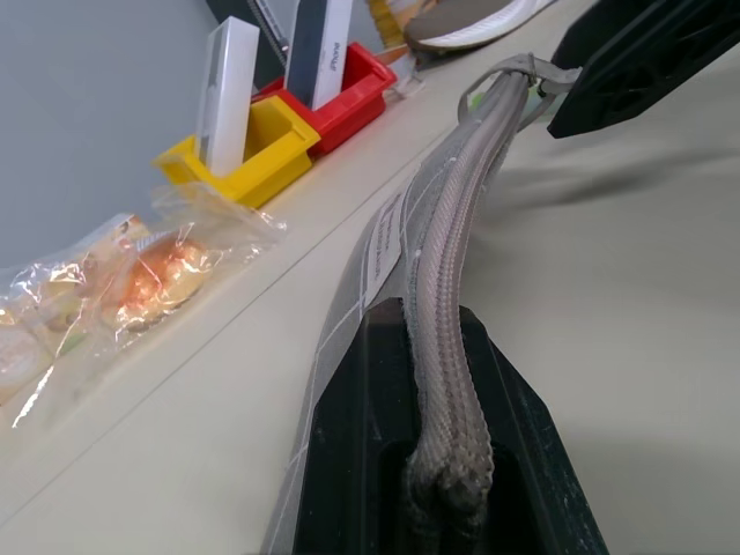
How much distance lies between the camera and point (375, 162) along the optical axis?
40.4 cm

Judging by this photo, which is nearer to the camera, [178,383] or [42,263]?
[178,383]

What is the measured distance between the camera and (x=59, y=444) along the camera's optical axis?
0.876ft

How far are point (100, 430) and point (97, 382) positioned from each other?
0.222ft

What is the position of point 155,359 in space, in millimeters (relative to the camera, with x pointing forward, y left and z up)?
(300, 141, -52)

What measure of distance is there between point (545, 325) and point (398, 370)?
10.5cm

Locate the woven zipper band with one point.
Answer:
(444, 346)

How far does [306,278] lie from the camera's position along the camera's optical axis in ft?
0.94

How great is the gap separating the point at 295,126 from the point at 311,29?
0.465 ft

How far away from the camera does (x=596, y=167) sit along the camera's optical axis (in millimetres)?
217

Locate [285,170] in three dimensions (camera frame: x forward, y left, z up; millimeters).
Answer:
(450, 82, 109)

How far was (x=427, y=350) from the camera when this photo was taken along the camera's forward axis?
67 mm

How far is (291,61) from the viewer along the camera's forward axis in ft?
1.76

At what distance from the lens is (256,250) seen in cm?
35.9

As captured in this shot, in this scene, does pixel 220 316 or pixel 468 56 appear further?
pixel 468 56

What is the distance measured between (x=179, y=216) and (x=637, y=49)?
0.34m

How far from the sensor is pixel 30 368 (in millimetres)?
356
